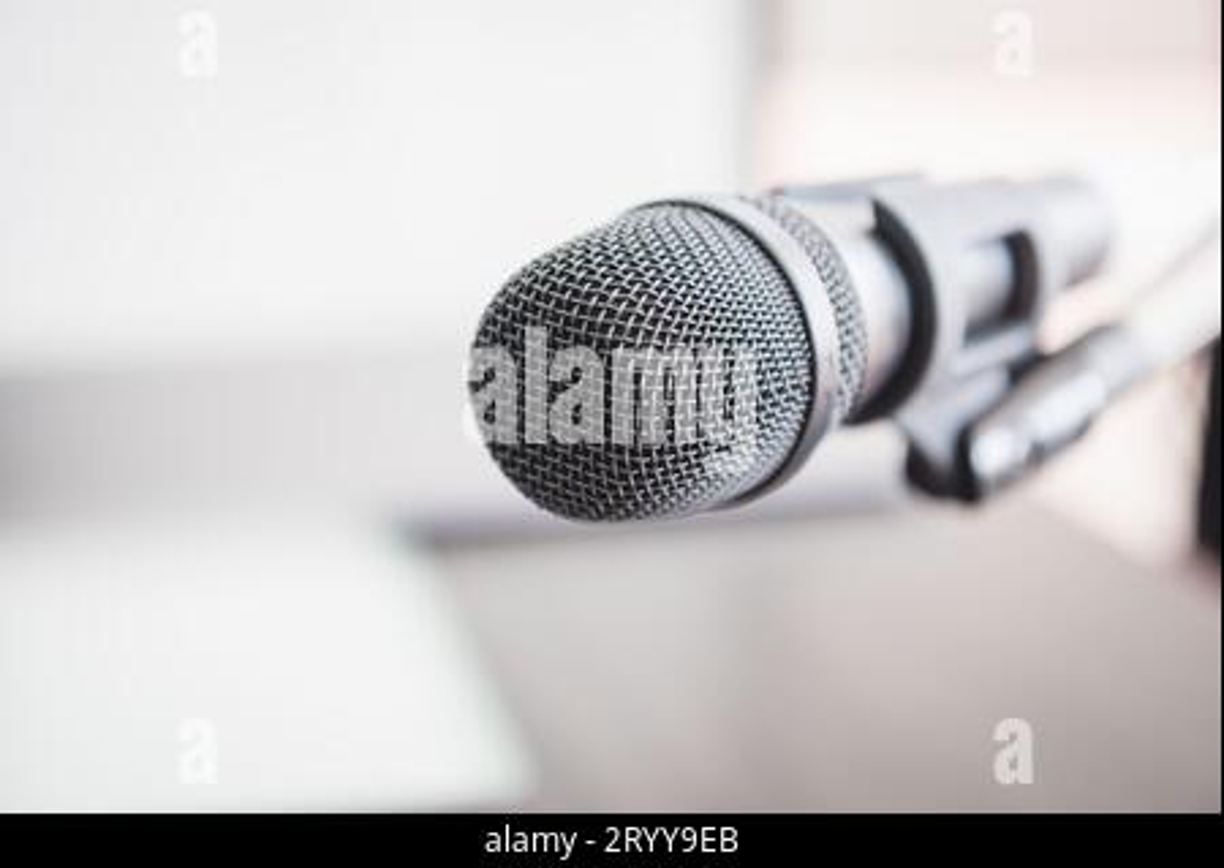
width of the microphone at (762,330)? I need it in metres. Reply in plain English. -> Something like 0.044 meters.
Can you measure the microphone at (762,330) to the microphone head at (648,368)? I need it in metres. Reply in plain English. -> ~0.021 meters
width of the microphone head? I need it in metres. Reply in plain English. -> Roughly 0.047 meters.
